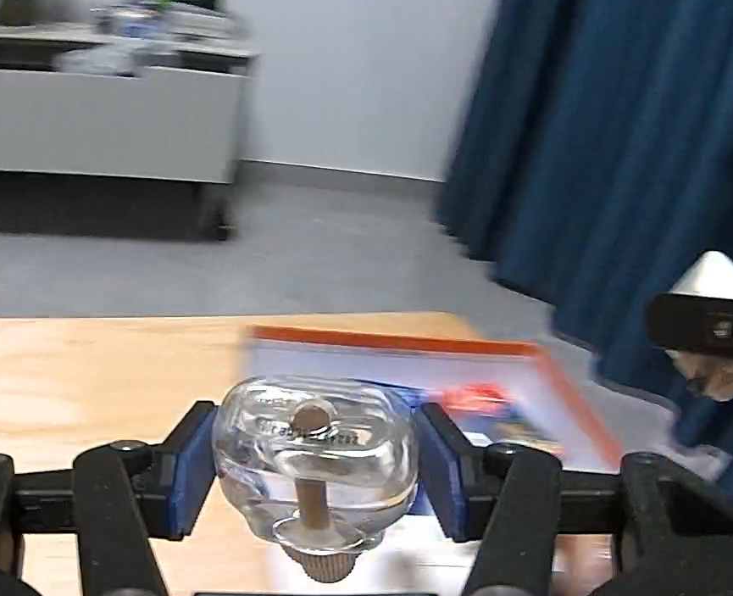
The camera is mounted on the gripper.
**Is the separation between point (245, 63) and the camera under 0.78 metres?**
No.

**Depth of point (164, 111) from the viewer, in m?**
1.15 metres.

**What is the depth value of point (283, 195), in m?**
1.80 metres.

